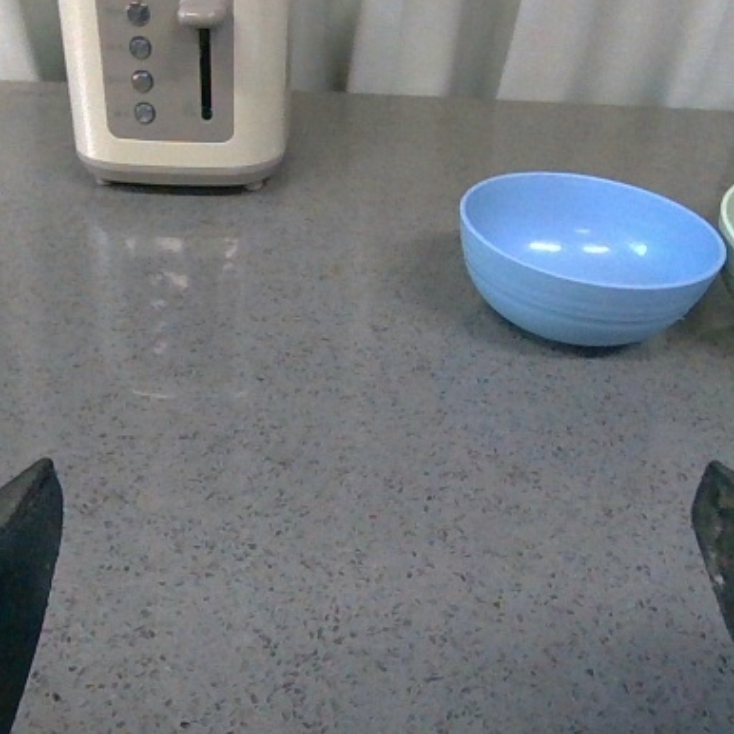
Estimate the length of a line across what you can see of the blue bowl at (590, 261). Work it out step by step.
Actual size ≈ 12.3 cm
Edge pixels: (466, 259), (723, 259)
Size in the image = 723 - 466 = 257 px
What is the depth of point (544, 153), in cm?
65.4
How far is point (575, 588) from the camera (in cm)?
26.6
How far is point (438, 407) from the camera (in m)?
0.349
